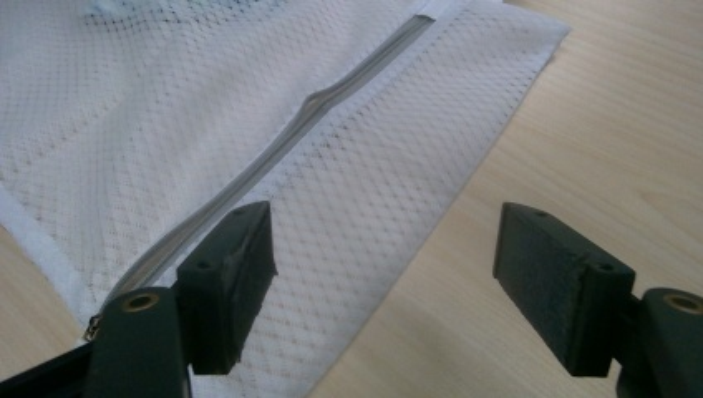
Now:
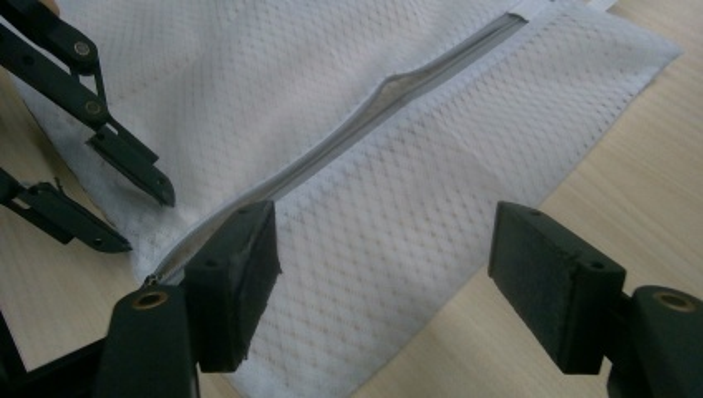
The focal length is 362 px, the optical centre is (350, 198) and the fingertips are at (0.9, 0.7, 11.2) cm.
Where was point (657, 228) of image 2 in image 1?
[574, 186]
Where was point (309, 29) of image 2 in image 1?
[229, 53]
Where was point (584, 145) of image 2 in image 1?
[498, 122]
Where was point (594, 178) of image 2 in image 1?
[512, 151]
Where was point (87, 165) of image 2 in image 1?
[21, 223]
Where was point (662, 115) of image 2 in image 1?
[564, 85]
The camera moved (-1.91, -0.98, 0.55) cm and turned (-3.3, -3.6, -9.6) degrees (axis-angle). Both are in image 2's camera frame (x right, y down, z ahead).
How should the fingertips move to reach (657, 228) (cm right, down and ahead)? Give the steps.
Match in image 1: (574, 186)
Lens distortion: small
With the camera's turn undone = (574, 186) rotated by (3.3, 3.6, 9.6) degrees = (607, 205)
Disparity in x = 607 - 657 = -50 px
Pixels from centre = 607 - 350 = 257 px
Depth = (focal length * move right - pixels from centre * move ahead) / disparity = (362 * (-1.91) - 257 * 0.55) / (-50) = (-691.42 - 141.35) / (-50) = -832.77 / (-50) = 16.7 cm
Right of the camera = (x - centre x) * depth / focal length = (657 - 350) * 16.7 / 362 = 14.2 cm
Down from the camera = (y - centre y) * depth / focal length = (228 - 198) * 16.7 / 362 = 1.4 cm
From the fingertips = (right, down, depth) - fingertips = (14.2, 1.4, 16.7) - (0.9, 0.7, 11.2) = (13.3, 0.7, 5.5) cm
Between the fingers? no
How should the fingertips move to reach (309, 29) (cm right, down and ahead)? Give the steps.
Match in image 1: (229, 53)
Lens distortion: small
With the camera's turn undone = (229, 53) rotated by (3.3, 3.6, 9.6) degrees = (279, 14)
Disparity in x = 279 - 309 = -30 px
Pixels from centre = 279 - 350 = -71 px
Depth = (focal length * move right - pixels from centre * move ahead) / disparity = (362 * (-1.91) - (-71) * 0.55) / (-30) = (-691.42 - (-39.05)) / (-30) = -652.37 / (-30) = 21.7 cm
Right of the camera = (x - centre x) * depth / focal length = (309 - 350) * 21.7 / 362 = -2.5 cm
Down from the camera = (y - centre y) * depth / focal length = (29 - 198) * 21.7 / 362 = -10.1 cm
From the fingertips = (right, down, depth) - fingertips = (-2.5, -10.1, 21.7) - (0.9, 0.7, 11.2) = (-3.4, -10.8, 10.5) cm
Between the fingers? no
